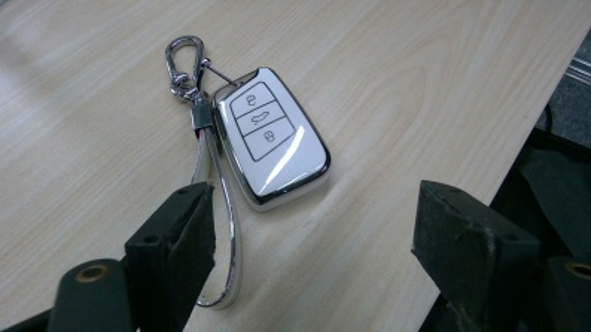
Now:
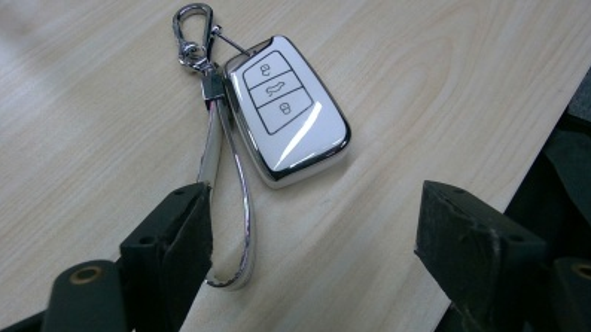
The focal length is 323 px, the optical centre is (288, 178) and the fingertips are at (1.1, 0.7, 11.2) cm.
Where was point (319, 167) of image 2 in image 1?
[301, 191]
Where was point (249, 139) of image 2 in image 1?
[235, 164]
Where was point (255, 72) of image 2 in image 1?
[241, 102]
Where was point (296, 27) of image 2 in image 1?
[282, 58]
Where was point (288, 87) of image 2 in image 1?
[272, 116]
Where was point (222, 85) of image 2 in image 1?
[211, 115]
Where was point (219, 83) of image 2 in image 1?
[208, 112]
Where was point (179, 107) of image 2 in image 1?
[170, 134]
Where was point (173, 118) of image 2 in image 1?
[164, 144]
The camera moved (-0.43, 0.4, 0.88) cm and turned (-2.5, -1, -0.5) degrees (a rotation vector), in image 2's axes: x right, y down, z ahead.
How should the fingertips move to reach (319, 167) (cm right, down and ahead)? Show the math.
Same point in image 1: (301, 191)
Lens distortion: small
With the camera's turn undone = (301, 191) rotated by (2.5, 1, 0.5) degrees = (307, 177)
Disparity in x = 307 - 319 = -12 px
Pixels from centre = 307 - 288 = 19 px
Depth = (focal length * move right - pixels from centre * move ahead) / disparity = (323 * (-0.43) - 19 * 0.88) / (-12) = (-138.89 - 16.72) / (-12) = -155.61 / (-12) = 13.0 cm
Right of the camera = (x - centre x) * depth / focal length = (319 - 288) * 13.0 / 323 = 1.2 cm
Down from the camera = (y - centre y) * depth / focal length = (167 - 178) * 13.0 / 323 = -0.4 cm
Offset = (right, down, depth) - fingertips = (1.2, -0.4, 13.0) - (1.1, 0.7, 11.2) = (0.1, -1.1, 1.8) cm
If I closed now, would that point be between the fingertips? no
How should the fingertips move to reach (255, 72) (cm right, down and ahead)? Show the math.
Same point in image 1: (241, 102)
Lens distortion: small
With the camera's turn undone = (241, 102) rotated by (2.5, 1, 0.5) degrees = (247, 87)
Disparity in y = 87 - 72 = 15 px
Pixels from centre = 87 - 178 = -91 px
Depth = (focal length * move down - pixels from centre * move ahead) / disparity = (323 * 0.4 - (-91) * 0.88) / 15 = (129.2 - (-80.08)) / 15 = 209.28 / 15 = 14.0 cm
Right of the camera = (x - centre x) * depth / focal length = (255 - 288) * 14.0 / 323 = -1.4 cm
Down from the camera = (y - centre y) * depth / focal length = (72 - 178) * 14.0 / 323 = -4.6 cm
Offset = (right, down, depth) - fingertips = (-1.4, -4.6, 14.0) - (1.1, 0.7, 11.2) = (-2.5, -5.3, 2.8) cm
If I closed now, would that point be between the fingertips? no
